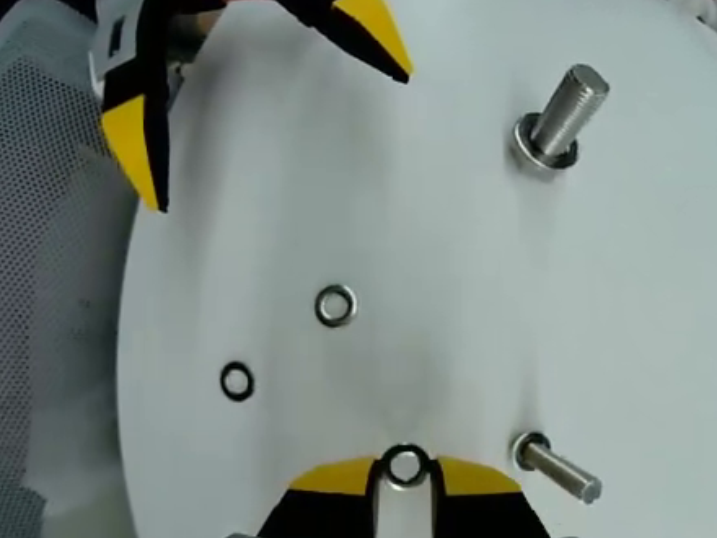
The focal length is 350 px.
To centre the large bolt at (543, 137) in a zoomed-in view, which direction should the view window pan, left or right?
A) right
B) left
A) right
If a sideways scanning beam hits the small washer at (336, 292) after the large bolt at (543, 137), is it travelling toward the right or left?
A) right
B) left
B) left
